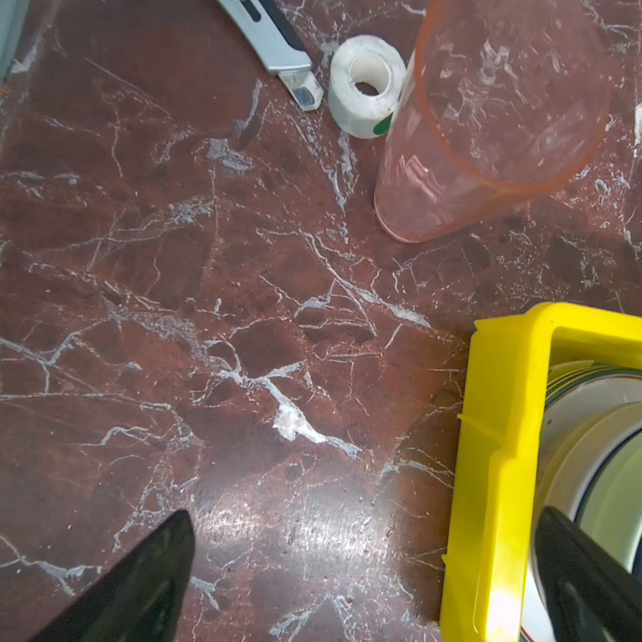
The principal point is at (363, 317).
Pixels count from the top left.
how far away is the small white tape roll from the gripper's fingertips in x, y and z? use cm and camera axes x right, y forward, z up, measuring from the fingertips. 0.2, 15.4, 21.8
